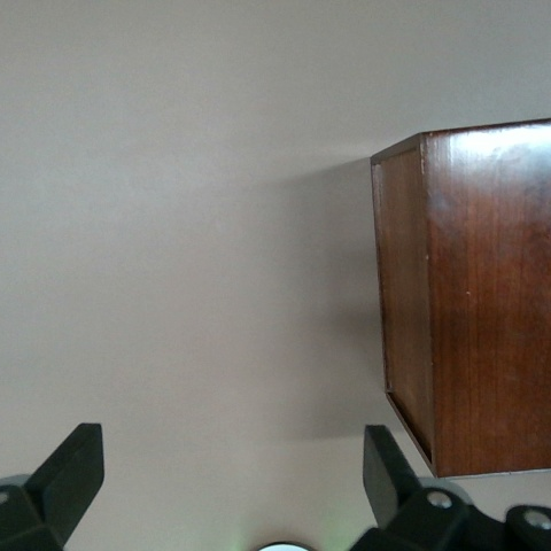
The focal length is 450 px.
### Would the gripper still be short of the box at (510, 299) after advancing 6 in in the direction it points? Return a boolean.
true

### What's the horizontal offset of the box at (510, 299) from the tool tip in this view? Answer in a sentence.
The lateral offset of the box at (510, 299) from the gripper fingertips is 10 in right.

### Which vertical way does the arm shift, in its camera's picture, to aim straight at the box at (510, 299)? Answer in a sentence.
Aiming the end effector at the box at (510, 299) requires, in the camera image, a move up.

